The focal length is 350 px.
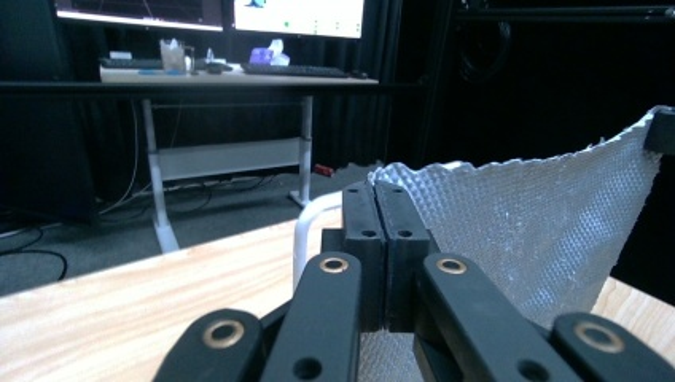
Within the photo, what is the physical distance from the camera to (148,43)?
1554 millimetres

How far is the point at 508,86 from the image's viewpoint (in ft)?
4.543

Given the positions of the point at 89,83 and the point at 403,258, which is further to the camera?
the point at 89,83

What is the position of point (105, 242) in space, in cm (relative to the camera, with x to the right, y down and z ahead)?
(-99.8, 22.1, 147.6)

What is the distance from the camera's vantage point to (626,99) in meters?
1.088

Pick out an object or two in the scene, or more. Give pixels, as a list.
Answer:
- white rail (301,236)
- textured grey cloth (526,231)

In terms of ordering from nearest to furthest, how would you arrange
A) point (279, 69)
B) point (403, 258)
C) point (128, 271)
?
point (403, 258) → point (128, 271) → point (279, 69)

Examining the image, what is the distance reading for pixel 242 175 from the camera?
7.086 ft

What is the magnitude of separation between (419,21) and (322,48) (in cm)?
78.9

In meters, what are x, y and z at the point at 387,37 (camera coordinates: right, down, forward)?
(0.338, -1.046, 2.340)

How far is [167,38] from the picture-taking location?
5.125 ft

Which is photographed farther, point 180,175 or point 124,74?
point 180,175

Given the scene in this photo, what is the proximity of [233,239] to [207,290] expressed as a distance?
0.106 metres

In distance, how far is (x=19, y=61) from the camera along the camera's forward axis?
1.131m

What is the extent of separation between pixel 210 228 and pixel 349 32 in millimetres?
1155

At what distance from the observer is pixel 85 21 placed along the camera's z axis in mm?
1156

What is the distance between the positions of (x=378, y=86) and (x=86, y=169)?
112.4cm

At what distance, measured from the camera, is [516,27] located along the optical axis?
4.402 feet
